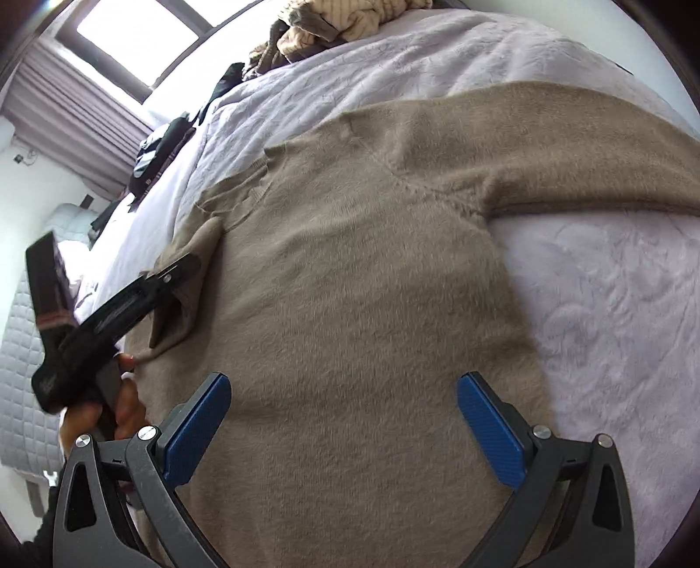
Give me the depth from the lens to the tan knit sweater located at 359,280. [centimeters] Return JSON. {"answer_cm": 15.1}
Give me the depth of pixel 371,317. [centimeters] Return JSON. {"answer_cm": 13.7}
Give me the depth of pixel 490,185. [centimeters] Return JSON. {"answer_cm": 12.2}
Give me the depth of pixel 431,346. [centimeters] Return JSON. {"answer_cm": 11.5}
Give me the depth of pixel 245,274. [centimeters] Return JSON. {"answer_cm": 21.3}
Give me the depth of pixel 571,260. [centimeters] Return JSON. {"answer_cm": 9.3}
